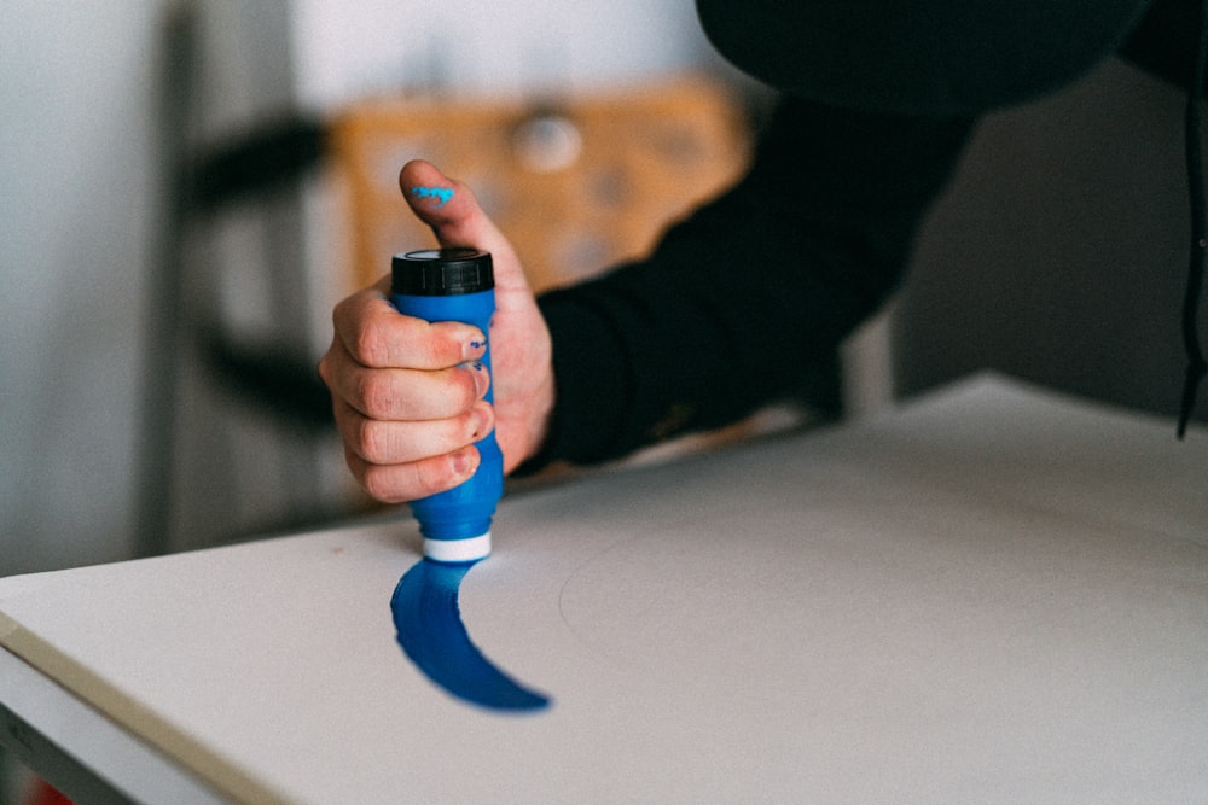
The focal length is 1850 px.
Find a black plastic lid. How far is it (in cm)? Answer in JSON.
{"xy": [442, 272], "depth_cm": 72.2}
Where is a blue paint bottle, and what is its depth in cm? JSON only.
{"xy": [475, 307], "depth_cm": 73.2}
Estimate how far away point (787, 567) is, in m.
0.759
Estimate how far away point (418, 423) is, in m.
0.733
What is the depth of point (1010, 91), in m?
0.708
